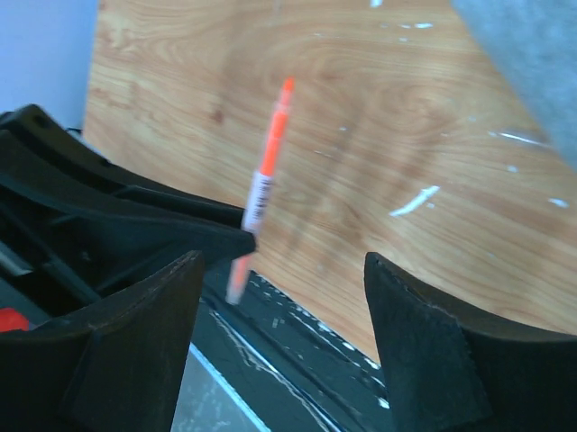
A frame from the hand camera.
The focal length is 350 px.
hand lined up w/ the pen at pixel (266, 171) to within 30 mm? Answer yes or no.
yes

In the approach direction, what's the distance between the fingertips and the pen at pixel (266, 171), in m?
0.038 m

